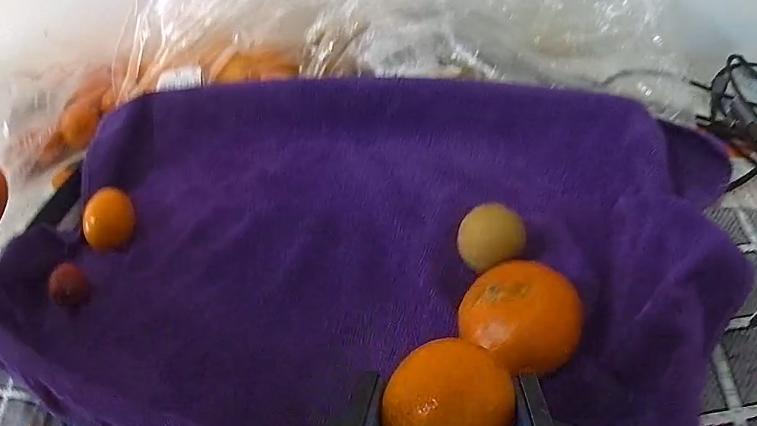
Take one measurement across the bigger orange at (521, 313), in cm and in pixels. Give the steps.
Real span ≈ 4.0 cm
Edge pixels: (475, 280), (574, 351)
Span in pixels = sqrt((574 - 475)^2 + (351 - 280)^2) = 122 px
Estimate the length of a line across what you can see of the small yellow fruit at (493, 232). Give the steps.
Real span ≈ 2.8 cm
Edge pixels: (457, 249), (521, 220)
Span in pixels = sqrt((521 - 457)^2 + (249 - 220)^2) = 70 px
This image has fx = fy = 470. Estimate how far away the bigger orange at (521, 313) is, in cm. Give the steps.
Depth = focal length * real span / span in pixels = 470 * 4.0 / 122 = 15.4 cm
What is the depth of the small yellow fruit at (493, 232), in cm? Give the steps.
Depth = focal length * real span / span in pixels = 470 * 2.8 / 70 = 18.8 cm
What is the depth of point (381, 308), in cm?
18.1
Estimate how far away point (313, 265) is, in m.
0.197
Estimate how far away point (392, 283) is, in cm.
18.8
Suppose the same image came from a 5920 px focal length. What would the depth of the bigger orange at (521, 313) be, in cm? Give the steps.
Depth = focal length * real span / span in pixels = 5920 * 4.0 / 122 = 194.1 cm
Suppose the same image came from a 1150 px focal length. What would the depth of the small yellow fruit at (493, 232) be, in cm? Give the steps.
Depth = focal length * real span / span in pixels = 1150 * 2.8 / 70 = 46.0 cm
